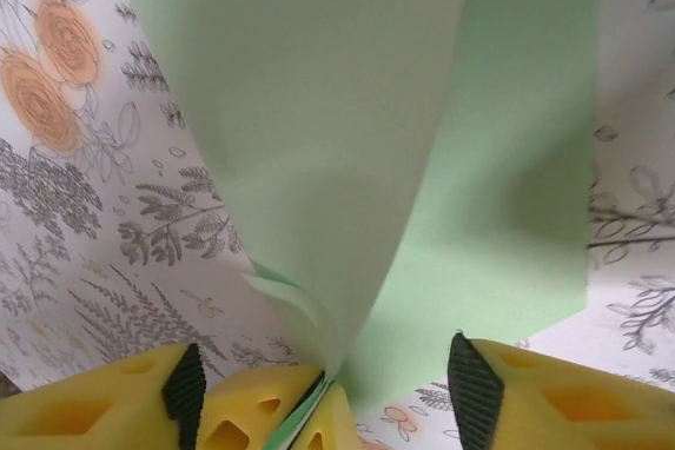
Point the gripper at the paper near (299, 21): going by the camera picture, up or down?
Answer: up
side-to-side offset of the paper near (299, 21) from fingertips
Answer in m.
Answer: 0.006 left
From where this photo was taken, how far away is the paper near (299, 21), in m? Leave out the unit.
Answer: 0.100
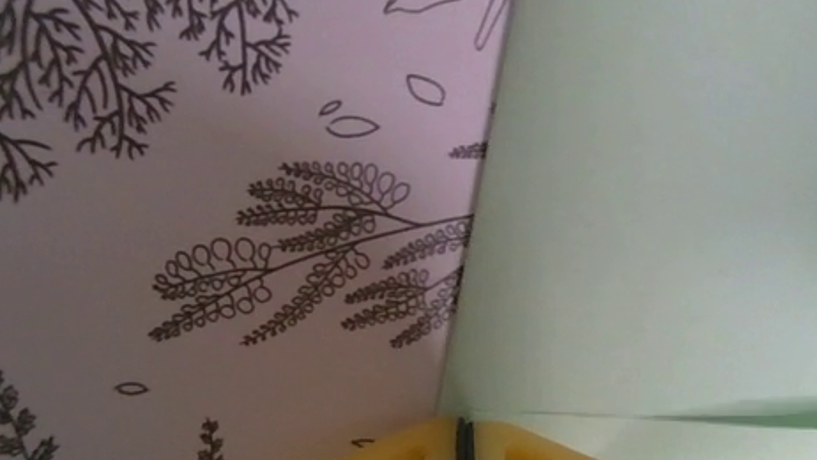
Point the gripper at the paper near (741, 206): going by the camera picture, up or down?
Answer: up
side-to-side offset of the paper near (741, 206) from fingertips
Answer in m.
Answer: 0.042 right
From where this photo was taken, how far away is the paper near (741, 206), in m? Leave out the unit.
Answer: 0.105
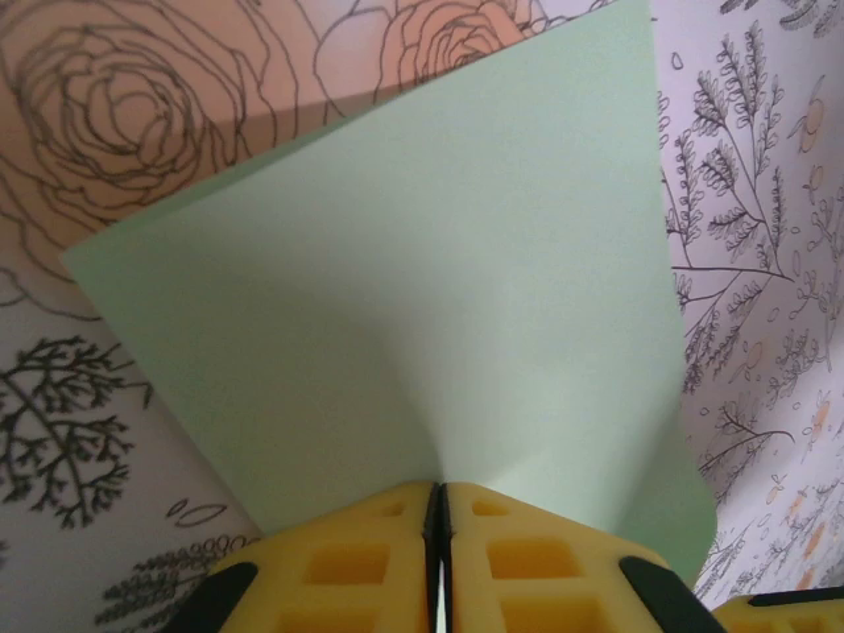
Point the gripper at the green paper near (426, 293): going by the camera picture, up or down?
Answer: up
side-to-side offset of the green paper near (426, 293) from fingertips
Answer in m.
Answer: 0.002 left
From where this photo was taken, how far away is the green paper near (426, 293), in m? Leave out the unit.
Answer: 0.079
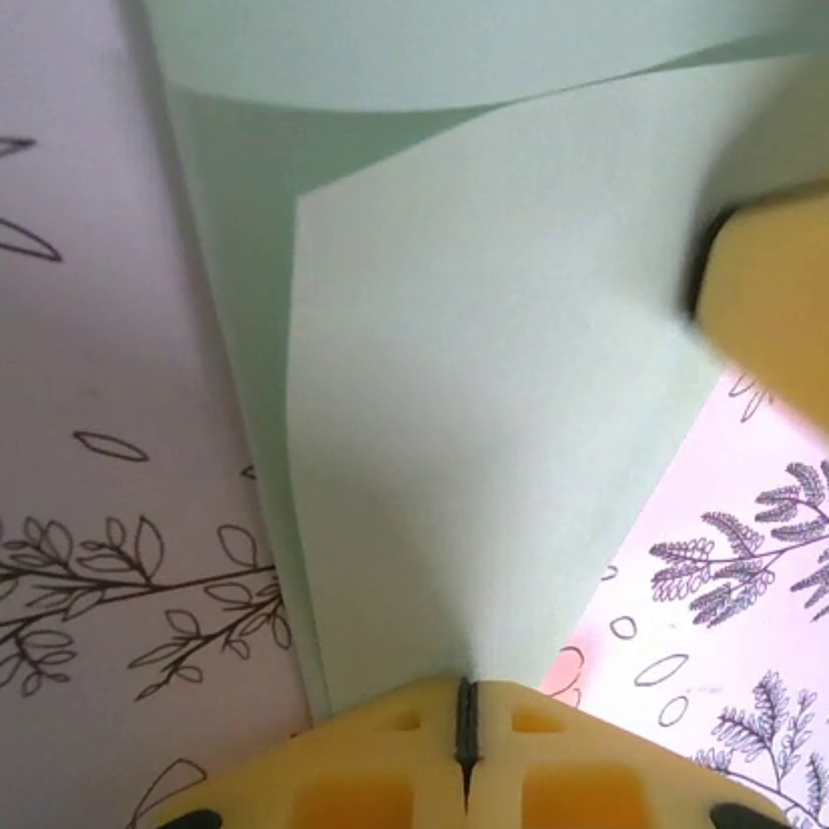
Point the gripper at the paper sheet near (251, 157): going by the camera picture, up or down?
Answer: up
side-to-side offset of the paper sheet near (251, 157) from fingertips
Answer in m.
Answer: 0.017 left
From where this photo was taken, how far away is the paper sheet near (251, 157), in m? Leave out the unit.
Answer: 0.060
